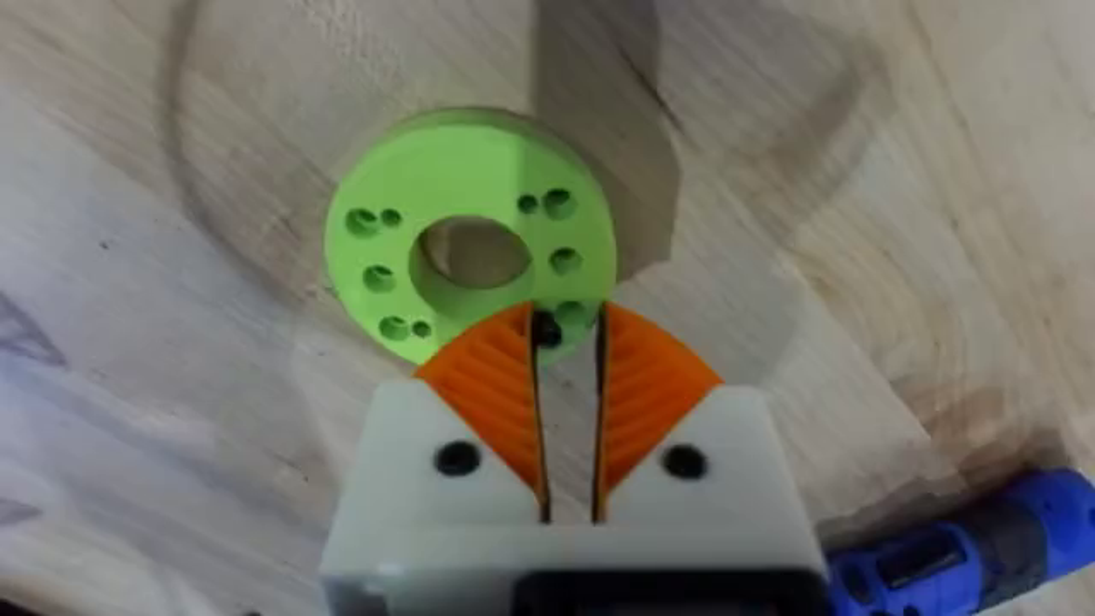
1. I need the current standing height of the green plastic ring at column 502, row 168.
Around 1.3 in.
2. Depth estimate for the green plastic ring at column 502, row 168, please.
Around 6.8 in.
